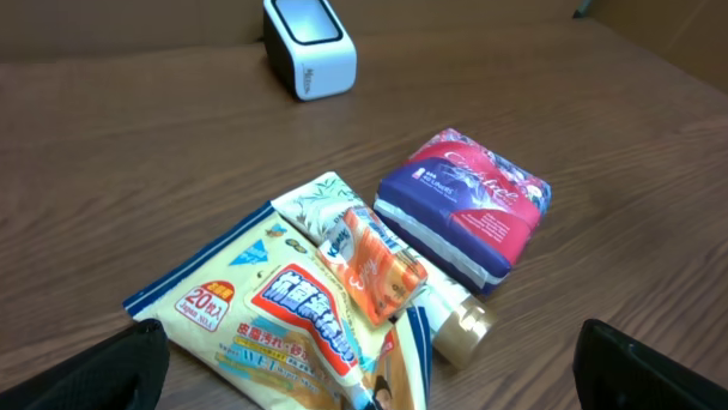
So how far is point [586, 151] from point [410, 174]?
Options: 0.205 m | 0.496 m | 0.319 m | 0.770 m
0.319 m
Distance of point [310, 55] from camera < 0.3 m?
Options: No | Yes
No
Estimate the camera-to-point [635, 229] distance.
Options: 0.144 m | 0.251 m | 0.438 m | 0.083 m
0.438 m
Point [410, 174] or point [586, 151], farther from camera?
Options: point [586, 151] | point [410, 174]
point [586, 151]
